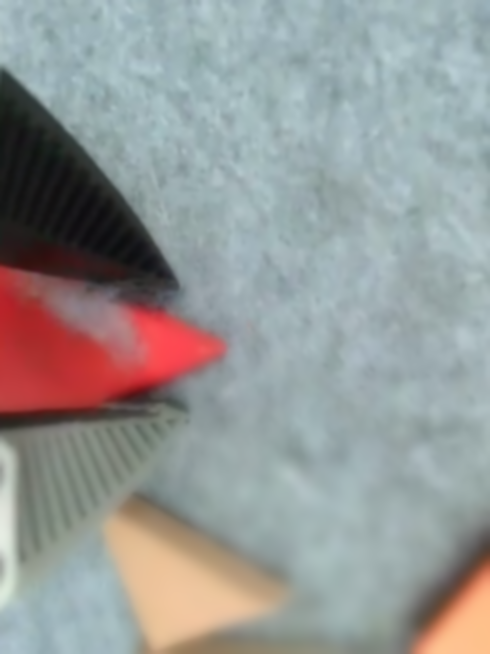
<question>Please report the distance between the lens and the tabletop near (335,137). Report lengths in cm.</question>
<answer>9.5 cm</answer>
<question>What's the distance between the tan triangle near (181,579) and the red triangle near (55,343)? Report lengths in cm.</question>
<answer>5.3 cm</answer>
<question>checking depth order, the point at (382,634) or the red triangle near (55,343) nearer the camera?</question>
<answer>the point at (382,634)</answer>
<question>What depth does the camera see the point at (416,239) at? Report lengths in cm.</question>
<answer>8.9 cm</answer>
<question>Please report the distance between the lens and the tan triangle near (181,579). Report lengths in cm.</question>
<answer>10.7 cm</answer>
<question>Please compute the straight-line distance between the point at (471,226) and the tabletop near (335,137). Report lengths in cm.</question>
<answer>2.7 cm</answer>
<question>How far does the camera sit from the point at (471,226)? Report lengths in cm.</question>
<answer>8.4 cm</answer>
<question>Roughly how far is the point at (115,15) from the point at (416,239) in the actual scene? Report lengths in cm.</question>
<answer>8.1 cm</answer>
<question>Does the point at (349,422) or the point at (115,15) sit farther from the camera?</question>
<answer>the point at (115,15)</answer>
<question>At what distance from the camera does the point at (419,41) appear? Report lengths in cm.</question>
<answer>8.7 cm</answer>
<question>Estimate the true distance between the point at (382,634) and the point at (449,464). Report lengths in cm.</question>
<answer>3.2 cm</answer>
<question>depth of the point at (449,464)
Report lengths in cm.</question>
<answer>8.8 cm</answer>
